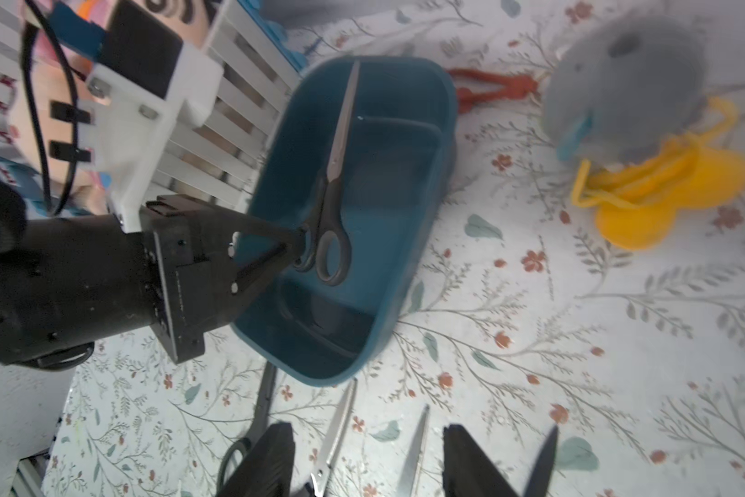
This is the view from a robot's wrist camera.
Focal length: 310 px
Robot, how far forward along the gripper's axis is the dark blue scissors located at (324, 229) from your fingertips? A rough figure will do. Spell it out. fifteen centimetres
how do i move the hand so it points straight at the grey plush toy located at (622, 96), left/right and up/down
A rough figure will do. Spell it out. fourteen centimetres to the right and nine centimetres up
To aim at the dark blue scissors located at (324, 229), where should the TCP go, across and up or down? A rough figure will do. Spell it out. three centimetres to the left and one centimetre up
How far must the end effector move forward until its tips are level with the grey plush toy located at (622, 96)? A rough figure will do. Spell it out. thirteen centimetres
